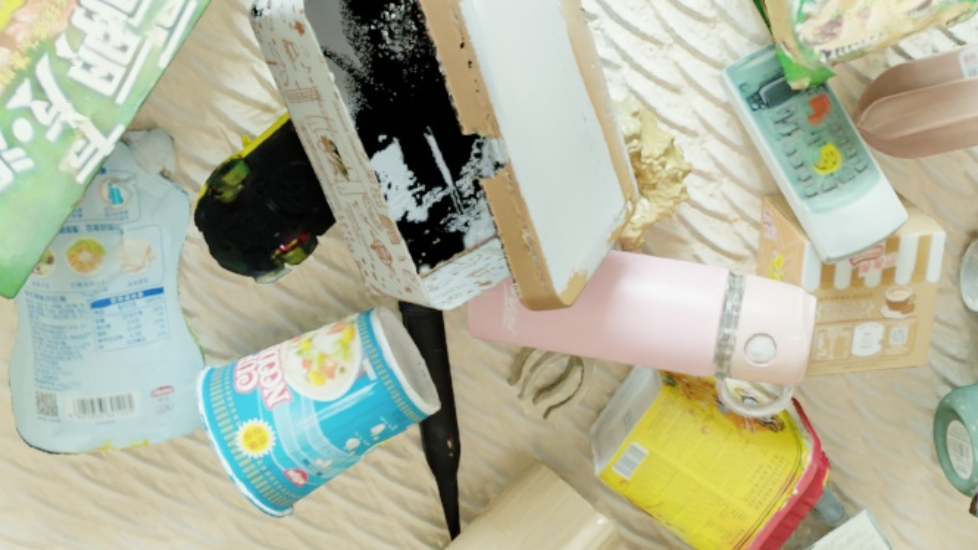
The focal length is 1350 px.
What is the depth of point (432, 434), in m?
0.84
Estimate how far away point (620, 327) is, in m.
0.76
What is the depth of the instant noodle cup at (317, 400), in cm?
77.6
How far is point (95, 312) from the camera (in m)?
0.73
